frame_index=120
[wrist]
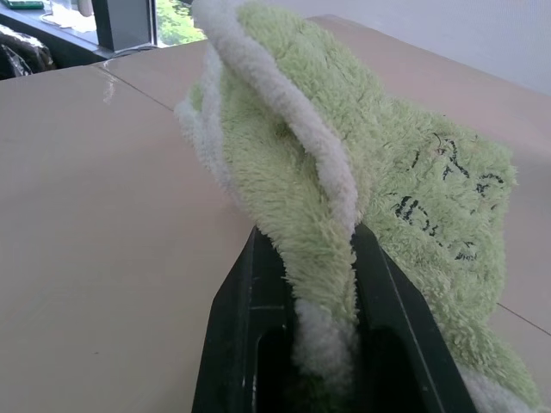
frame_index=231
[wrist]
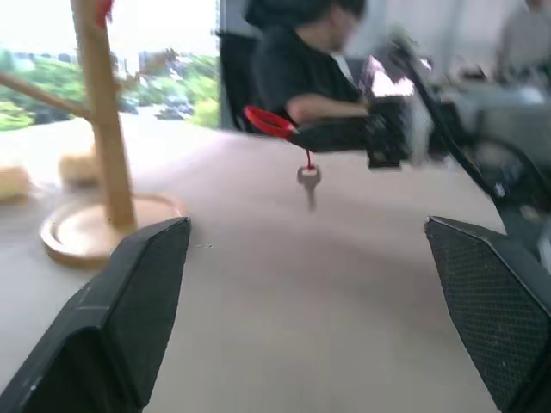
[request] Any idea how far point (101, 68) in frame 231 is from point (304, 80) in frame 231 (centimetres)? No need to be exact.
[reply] approx. 71 centimeters
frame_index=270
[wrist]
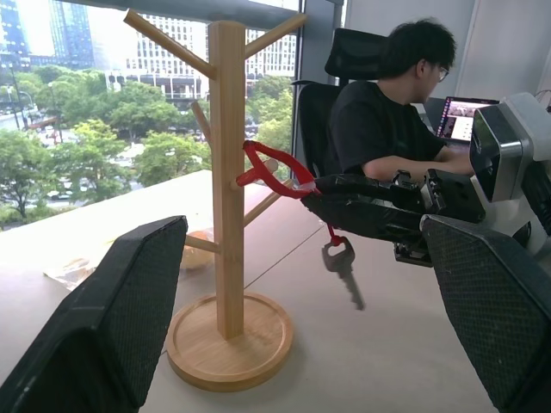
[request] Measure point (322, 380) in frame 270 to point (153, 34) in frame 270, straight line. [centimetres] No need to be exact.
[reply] approx. 31 centimeters
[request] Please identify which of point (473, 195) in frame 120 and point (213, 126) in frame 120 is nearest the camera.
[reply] point (213, 126) in frame 120
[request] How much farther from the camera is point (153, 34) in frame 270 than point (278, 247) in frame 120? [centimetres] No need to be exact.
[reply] 15 centimeters
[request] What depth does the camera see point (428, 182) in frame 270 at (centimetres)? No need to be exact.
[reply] approx. 22 centimeters
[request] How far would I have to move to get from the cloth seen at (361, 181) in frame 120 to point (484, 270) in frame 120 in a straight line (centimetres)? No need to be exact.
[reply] approx. 5 centimeters
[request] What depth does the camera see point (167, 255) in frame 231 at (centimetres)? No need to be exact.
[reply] approx. 8 centimeters
